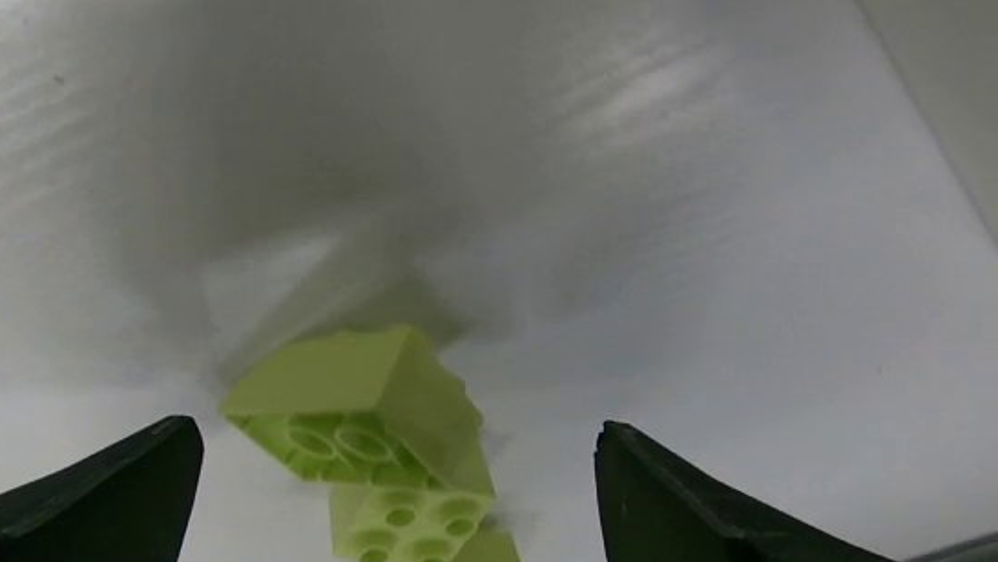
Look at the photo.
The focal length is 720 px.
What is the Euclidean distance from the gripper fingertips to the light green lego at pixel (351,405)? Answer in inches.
about 0.7 in

